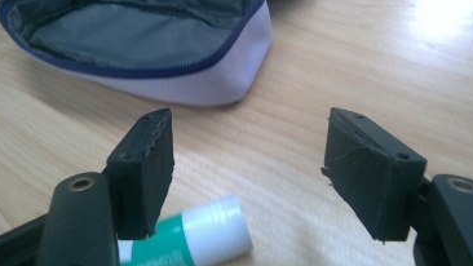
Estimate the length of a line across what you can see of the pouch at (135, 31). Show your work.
Actual span ≈ 19.9 cm
Edges: (7, 31), (270, 31)
Span in pixels = 270 − 7 = 263 px
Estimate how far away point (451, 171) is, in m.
0.145
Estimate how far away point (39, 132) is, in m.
0.197
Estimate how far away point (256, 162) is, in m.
0.162
